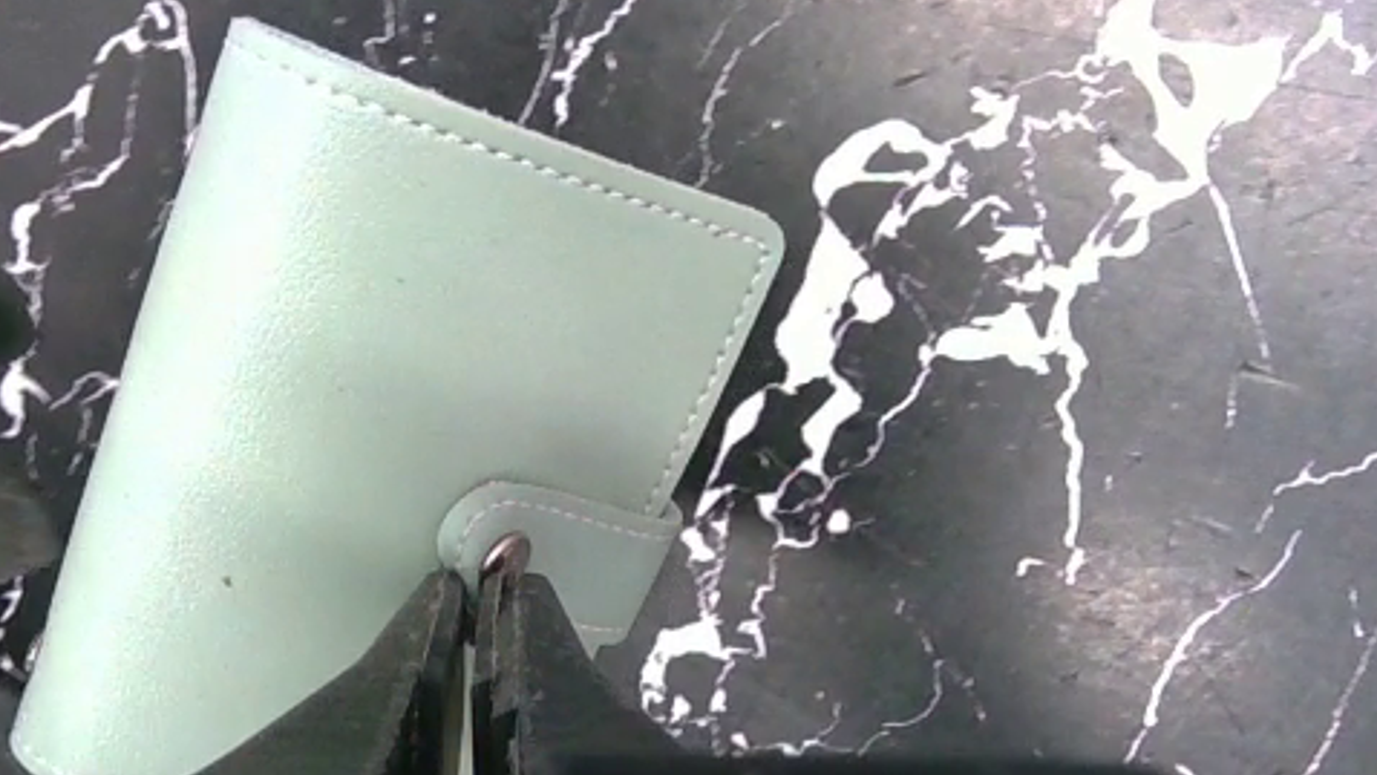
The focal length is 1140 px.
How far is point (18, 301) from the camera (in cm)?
19.4
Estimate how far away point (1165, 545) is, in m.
0.20
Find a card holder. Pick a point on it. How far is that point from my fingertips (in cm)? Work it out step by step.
Where the fingertips would meet: at (476, 591), depth ≈ 14.9 cm
Card holder: at (436, 329), depth ≈ 13.6 cm
Ahead = object depth - fingertip depth = 13.6 - 14.9 = -1.3 cm
Right of the fingertips ≈ -0.4 cm
Down from the fingertips ≈ -3.3 cm
Distance = √(ahead² + right² + down²) = √((-1.3)² + (-0.4)² + (-3.3)²) = 3.6 cm
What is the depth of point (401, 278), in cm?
13.3
